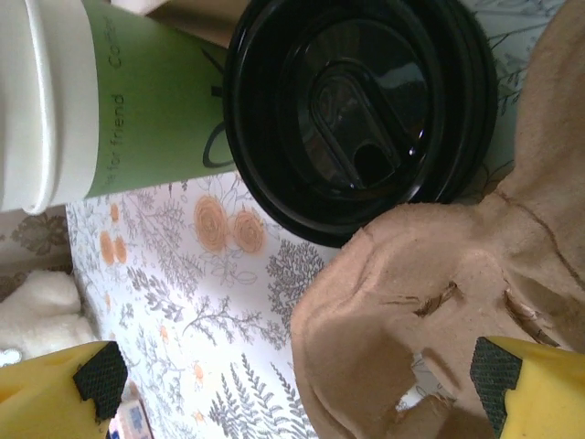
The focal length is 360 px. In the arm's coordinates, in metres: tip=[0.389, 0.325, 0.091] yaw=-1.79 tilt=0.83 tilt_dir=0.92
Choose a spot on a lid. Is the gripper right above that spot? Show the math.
Lid: pixel (358, 114)
Where the gripper would land: (384, 309)
Error right in the image ≈ -0.015 m
Error up in the image ≈ 0.068 m
Image right, in the arm's axes = (cos(yaw), sin(yaw)) = (cos(-1.79), sin(-1.79)) = (-0.217, -0.976)
Image up, in the arm's axes = (-sin(yaw), cos(yaw)) = (0.976, -0.217)
Move = error right × image right + error up × image up = -0.015 × (-0.217, -0.976) + 0.068 × (0.976, -0.217) = (0.070, 0.000) m
New position = tip + move = (0.389, 0.325) + (0.070, 0.000) = (0.459, 0.325) m
Length of the move = √(0.070² + 0.000²) = 0.070 m
Lined up (within 0.02 m)? 0.070 ≥ 0.02, so no
